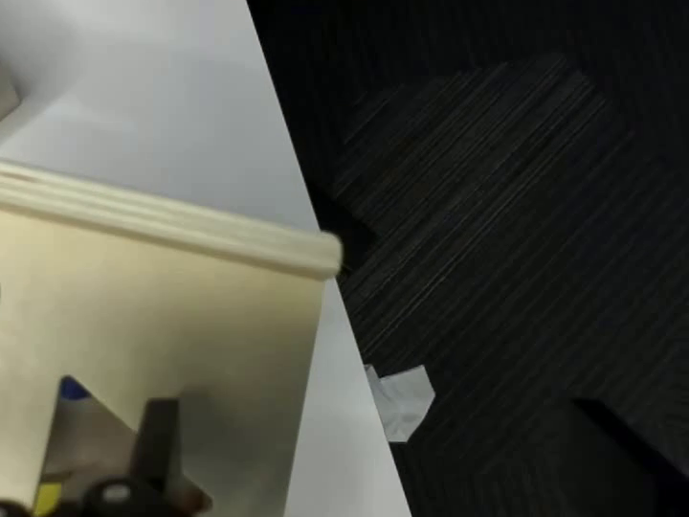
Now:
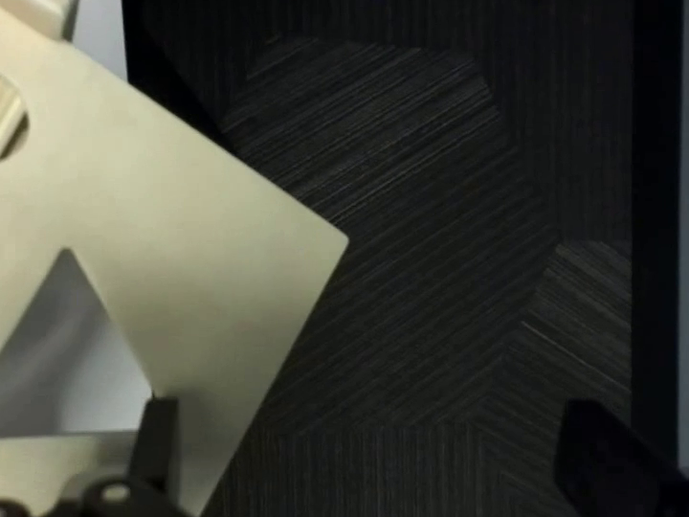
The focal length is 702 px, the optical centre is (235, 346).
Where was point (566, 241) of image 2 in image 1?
out of view
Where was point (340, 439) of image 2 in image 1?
[525, 469]
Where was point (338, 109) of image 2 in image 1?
[439, 145]
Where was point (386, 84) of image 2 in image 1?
[481, 107]
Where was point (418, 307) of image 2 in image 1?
[573, 316]
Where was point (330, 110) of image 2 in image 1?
[432, 148]
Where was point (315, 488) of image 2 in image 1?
out of view
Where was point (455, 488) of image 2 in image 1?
hidden
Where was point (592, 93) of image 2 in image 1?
out of view
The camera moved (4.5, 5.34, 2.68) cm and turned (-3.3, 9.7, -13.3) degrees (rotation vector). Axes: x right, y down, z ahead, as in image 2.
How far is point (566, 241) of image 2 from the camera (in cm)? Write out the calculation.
In image 1: out of view, so can't triangulate
Estimated depth ~ 126.4 cm
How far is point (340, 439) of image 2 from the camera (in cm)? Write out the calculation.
In image 1: (525, 469)
Lens distortion: small
Corrected for the turn = (525, 469) rotated by (3.3, -9.7, 13.3) degrees = (364, 469)
Disparity in y = 469 - 439 = 30 px
Pixels from centre = 469 - 346 = 123 px
Depth = (focal length * move down - pixels from centre * move ahead) / disparity = (702 * 5.34 - 123 * 2.68) / 30 = (3748.68 - 329.64) / 30 = 3419.04 / 30 = 114.0 cm
